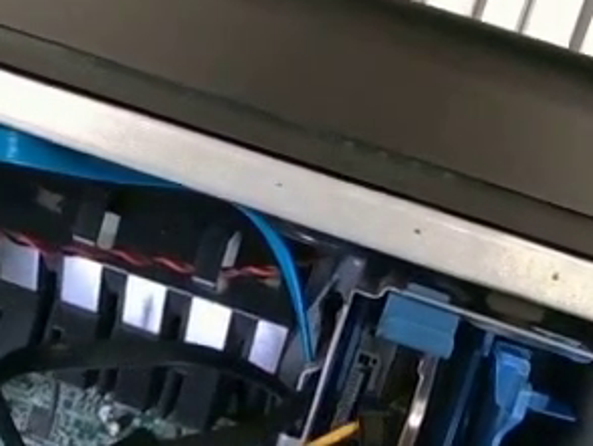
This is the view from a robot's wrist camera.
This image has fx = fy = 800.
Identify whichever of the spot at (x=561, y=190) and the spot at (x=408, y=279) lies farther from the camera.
the spot at (x=408, y=279)
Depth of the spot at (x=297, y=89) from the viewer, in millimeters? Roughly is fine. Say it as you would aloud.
one hundred fifty-six millimetres
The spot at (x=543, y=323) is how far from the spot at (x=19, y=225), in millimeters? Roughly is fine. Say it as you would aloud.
one hundred fifty-six millimetres
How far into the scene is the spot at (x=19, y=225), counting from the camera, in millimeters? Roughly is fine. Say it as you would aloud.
two hundred forty-one millimetres
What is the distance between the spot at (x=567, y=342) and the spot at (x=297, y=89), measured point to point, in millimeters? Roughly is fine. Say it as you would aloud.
seventy-nine millimetres
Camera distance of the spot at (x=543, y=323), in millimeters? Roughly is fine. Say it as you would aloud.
one hundred sixty-nine millimetres
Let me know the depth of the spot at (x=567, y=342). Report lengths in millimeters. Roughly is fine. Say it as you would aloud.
one hundred sixty-eight millimetres
